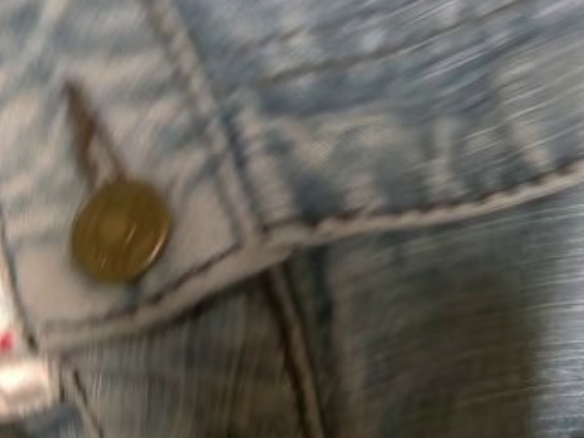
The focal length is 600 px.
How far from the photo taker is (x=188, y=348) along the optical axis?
108mm

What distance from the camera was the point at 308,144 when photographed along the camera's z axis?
10.6 cm

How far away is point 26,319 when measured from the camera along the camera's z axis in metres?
0.113

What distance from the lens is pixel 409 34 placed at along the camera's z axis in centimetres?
10.4

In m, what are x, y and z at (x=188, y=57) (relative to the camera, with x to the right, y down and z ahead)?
(-0.019, -0.029, 0.109)

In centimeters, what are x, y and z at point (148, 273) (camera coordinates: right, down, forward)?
(-2.6, 1.0, 10.9)

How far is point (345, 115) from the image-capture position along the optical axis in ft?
0.344

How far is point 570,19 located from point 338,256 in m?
0.055

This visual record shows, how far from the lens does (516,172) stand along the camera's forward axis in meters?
0.100

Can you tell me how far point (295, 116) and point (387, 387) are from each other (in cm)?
5.0

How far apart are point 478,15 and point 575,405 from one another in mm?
67

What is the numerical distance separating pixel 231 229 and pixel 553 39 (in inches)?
2.48

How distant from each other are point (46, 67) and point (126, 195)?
29 mm

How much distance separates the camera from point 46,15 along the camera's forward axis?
0.114 metres

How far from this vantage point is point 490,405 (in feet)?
0.327

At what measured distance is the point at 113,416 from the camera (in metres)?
0.110

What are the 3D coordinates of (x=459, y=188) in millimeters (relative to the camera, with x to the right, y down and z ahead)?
(28, -5, 102)

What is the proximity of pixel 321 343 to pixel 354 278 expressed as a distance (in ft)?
0.042
